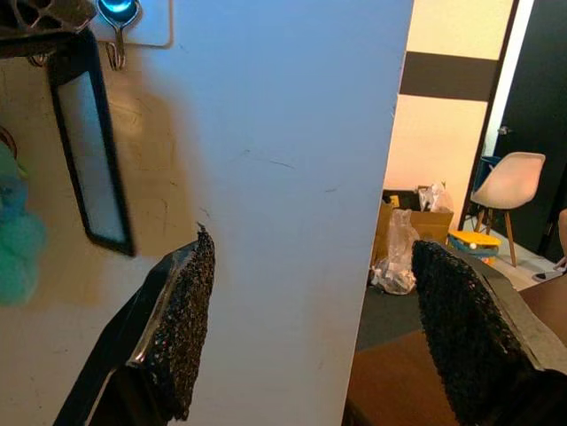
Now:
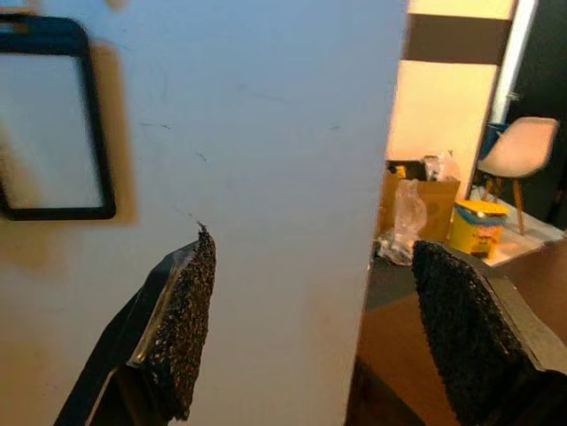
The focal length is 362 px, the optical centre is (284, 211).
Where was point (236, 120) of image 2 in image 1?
[238, 181]
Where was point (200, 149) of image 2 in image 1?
[204, 206]
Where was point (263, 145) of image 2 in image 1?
[263, 204]
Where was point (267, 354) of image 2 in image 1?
[259, 399]
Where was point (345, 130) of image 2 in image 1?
[339, 192]
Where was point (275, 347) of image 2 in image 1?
[267, 393]
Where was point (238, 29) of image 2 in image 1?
[244, 102]
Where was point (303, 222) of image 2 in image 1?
[298, 274]
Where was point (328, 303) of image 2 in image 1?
[320, 351]
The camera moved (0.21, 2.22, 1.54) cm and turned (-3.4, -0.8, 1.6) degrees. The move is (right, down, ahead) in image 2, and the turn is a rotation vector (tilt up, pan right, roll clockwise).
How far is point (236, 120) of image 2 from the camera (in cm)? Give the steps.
Same point in image 1: (238, 181)
Lens distortion: small
Without the rotation = (238, 181) rotated by (3.4, 0.8, -1.6) degrees = (242, 161)
Shift in y = 161 - 120 = 41 px
Pixels from centre = 161 - 211 = -50 px
Depth = (focal length * move down - pixels from centre * move ahead) / shift = (362 * 2.22 - (-50) * 1.54) / 41 = (803.64 - (-77)) / 41 = 880.64 / 41 = 21.5 cm
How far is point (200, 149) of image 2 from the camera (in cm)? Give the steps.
Same point in image 1: (204, 206)
Lens distortion: small
Without the rotation = (204, 206) rotated by (3.4, 0.8, -1.6) degrees = (209, 187)
Shift in y = 187 - 149 = 38 px
Pixels from centre = 187 - 211 = -24 px
Depth = (focal length * move down - pixels from centre * move ahead) / shift = (362 * 2.22 - (-24) * 1.54) / 38 = (803.64 - (-36.96)) / 38 = 840.6 / 38 = 22.1 cm
